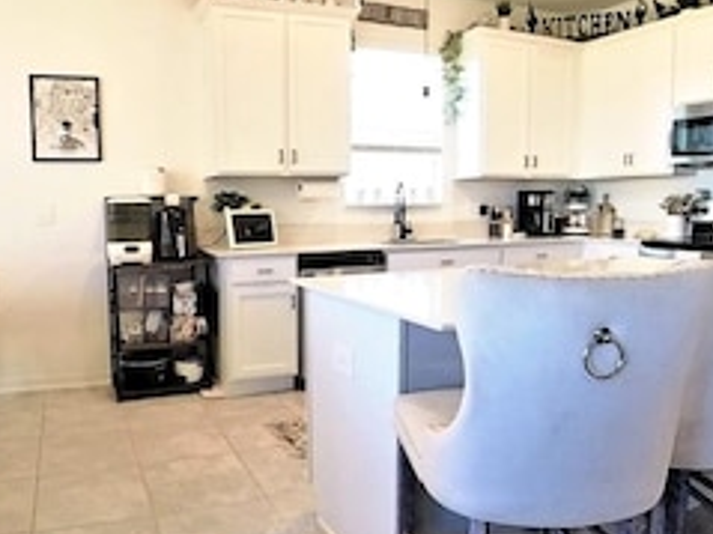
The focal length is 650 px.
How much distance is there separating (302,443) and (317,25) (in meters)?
2.62

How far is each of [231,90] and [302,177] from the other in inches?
33.2

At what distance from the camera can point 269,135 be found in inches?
164

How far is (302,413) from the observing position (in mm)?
3660

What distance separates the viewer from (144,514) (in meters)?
2.40

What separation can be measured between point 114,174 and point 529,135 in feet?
10.1

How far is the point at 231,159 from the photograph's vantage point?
4060mm

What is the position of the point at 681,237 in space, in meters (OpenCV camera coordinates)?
(2.06, -0.21, 4.76)

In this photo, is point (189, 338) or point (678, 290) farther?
point (189, 338)

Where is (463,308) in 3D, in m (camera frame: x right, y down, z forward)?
(0.18, 0.08, 1.26)

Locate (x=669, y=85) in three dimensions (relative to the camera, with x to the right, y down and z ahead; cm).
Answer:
(198, -121, 473)

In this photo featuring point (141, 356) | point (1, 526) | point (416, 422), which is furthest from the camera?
point (141, 356)

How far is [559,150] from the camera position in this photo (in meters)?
5.36

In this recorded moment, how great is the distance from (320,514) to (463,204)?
11.1 ft

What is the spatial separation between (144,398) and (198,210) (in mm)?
1285

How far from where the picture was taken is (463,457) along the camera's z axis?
1353 mm

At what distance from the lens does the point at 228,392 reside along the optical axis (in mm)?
3911

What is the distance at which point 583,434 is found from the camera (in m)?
1.30

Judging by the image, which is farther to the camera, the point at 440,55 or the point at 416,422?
the point at 440,55

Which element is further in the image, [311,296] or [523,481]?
[311,296]

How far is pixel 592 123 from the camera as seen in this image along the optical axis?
17.3 ft

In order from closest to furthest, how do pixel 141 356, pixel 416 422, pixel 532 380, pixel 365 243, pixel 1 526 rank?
pixel 532 380, pixel 416 422, pixel 1 526, pixel 141 356, pixel 365 243

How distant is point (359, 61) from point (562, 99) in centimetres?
163
